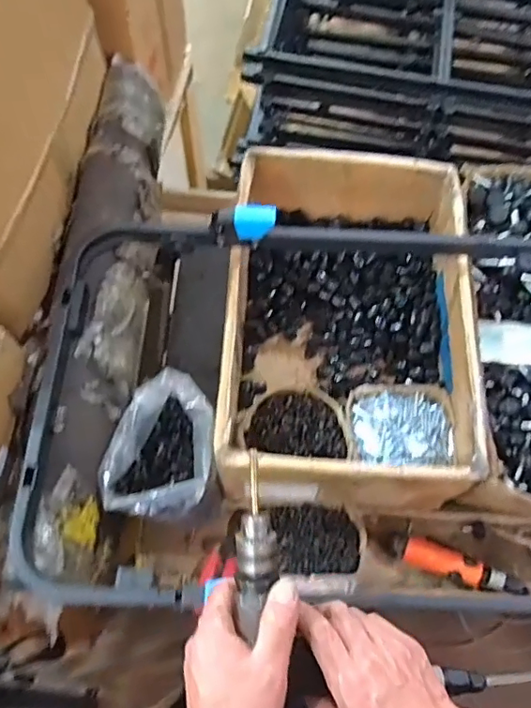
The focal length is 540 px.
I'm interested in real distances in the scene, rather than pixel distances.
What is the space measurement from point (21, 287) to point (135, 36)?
0.510m

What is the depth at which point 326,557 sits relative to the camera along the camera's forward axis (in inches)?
27.79

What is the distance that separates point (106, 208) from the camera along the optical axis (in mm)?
814

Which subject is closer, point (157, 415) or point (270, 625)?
point (270, 625)

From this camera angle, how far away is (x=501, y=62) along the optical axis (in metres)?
2.111

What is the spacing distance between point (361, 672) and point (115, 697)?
1158 millimetres

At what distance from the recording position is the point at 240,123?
1.923 metres

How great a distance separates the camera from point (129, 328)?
759 mm

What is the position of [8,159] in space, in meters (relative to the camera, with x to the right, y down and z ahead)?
(-0.300, -0.223, 0.671)

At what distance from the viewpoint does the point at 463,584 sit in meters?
0.753

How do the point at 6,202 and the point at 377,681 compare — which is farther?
the point at 6,202

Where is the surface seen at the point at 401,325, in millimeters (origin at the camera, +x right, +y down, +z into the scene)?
(225, -43, 889)

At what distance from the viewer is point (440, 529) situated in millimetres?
814

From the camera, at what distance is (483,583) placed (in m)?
0.745

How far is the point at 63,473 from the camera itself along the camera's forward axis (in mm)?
628

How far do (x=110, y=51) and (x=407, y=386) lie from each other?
2.373 ft

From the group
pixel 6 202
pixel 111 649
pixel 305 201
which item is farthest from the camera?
pixel 111 649

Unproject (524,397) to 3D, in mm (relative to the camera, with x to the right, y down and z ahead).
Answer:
(381, 66, 770)

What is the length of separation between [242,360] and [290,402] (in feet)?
0.440

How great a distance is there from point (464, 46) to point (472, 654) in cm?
200.9

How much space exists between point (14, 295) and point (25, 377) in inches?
4.60

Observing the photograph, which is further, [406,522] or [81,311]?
[406,522]

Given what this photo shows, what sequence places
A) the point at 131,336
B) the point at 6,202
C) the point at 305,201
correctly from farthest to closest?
1. the point at 305,201
2. the point at 131,336
3. the point at 6,202
